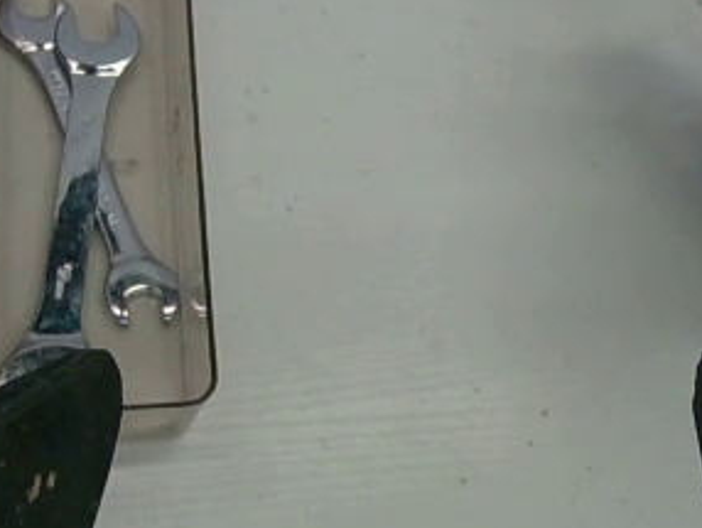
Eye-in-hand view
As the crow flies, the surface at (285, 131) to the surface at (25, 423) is 319 mm.
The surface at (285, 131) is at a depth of 431 mm.
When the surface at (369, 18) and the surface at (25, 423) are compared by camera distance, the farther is the surface at (369, 18).
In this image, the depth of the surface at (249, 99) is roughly 432 mm.
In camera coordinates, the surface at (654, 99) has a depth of 494 mm.
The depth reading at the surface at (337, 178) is 430 mm.
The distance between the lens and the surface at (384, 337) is 411 mm.
